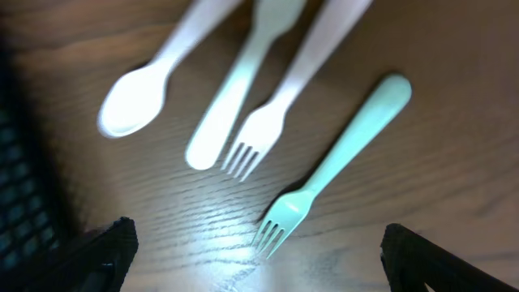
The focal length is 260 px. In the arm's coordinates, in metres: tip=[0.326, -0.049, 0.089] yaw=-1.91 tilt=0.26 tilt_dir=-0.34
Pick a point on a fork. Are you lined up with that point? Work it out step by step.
Fork: pixel (390, 97)
Spot straight below the gripper: (257, 168)
Error right in the image ≈ 0.092 m
Error up in the image ≈ 0.053 m
Image right, in the arm's axes = (cos(yaw), sin(yaw)) = (cos(-1.91), sin(-1.91)) = (-0.333, -0.943)
Image up, in the arm's axes = (-sin(yaw), cos(yaw)) = (0.943, -0.333)
Move = error right * image right + error up * image up = 0.092 * (-0.333, -0.943) + 0.053 * (0.943, -0.333) = (0.019, -0.104) m
New position = tip + move = (0.326, -0.049) + (0.019, -0.104) = (0.345, -0.153) m
Length of the move = sqrt(0.019^2 + (-0.104)^2) = 0.106 m
Lined up (within 0.02 m)? 0.106 >= 0.02, so no
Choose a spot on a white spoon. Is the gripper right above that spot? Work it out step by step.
White spoon: pixel (134, 100)
Spot straight below the gripper: (257, 168)
Error right in the image ≈ -0.088 m
Error up in the image ≈ 0.049 m
Image right, in the arm's axes = (cos(yaw), sin(yaw)) = (cos(-1.91), sin(-1.91)) = (-0.333, -0.943)
Image up, in the arm's axes = (-sin(yaw), cos(yaw)) = (0.943, -0.333)
Move = error right * image right + error up * image up = -0.088 * (-0.333, -0.943) + 0.049 * (0.943, -0.333) = (0.076, 0.067) m
New position = tip + move = (0.326, -0.049) + (0.076, 0.067) = (0.402, 0.018) m
Length of the move = sqrt(0.076^2 + 0.067^2) = 0.101 m
Lined up (within 0.02 m)? 0.101 >= 0.02, so no
